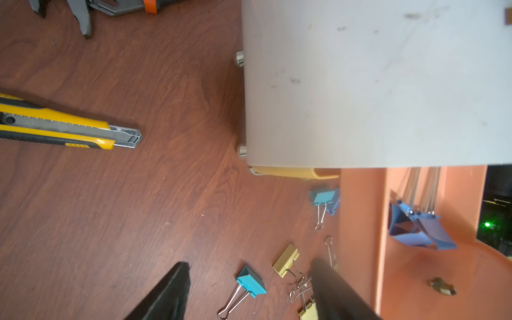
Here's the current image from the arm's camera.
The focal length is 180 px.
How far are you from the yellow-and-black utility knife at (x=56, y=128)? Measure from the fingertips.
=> 221 millimetres.
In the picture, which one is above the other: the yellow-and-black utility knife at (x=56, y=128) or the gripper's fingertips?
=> The yellow-and-black utility knife at (x=56, y=128).
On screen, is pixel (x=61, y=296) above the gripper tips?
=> No.
